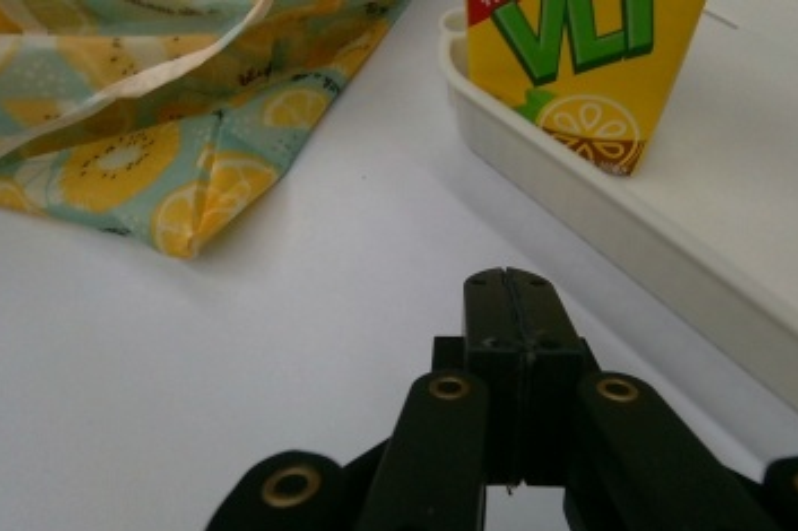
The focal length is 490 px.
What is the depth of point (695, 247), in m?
0.131
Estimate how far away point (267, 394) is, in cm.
15.9
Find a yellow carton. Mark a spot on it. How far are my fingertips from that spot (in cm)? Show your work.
Where the fingertips would meet: at (492, 299), depth ≈ 11.2 cm
Yellow carton: at (575, 59), depth ≈ 15.0 cm
Ahead = object depth - fingertip depth = 15.0 - 11.2 = 3.8 cm
Right of the fingertips ≈ 2.8 cm
Down from the fingertips ≈ -7.1 cm
Distance = √(ahead² + right² + down²) = √(3.8² + 2.8² + (-7.1)²) = 8.5 cm
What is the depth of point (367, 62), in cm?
22.5
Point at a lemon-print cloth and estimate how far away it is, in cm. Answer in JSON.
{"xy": [159, 73], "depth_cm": 16.2}
